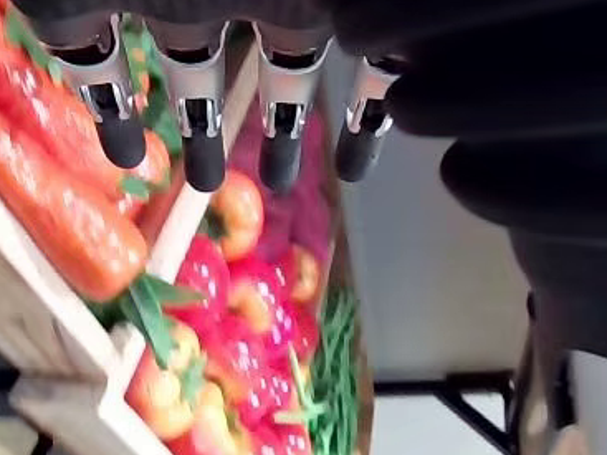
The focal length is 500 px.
Query: Judging from the image, how far is point [445, 119] from point [14, 204], in cm? Reply in plain English.
Result: My estimate is 16.6 cm.
Query: How far is point [14, 204] from where the picture was taken, in cm? Reply in plain English.
Result: Looks like 18.1 cm.
Query: What's the distance from my viewpoint to point [445, 119], in cm? Reply in plain English.
Result: 7.1 cm or so.
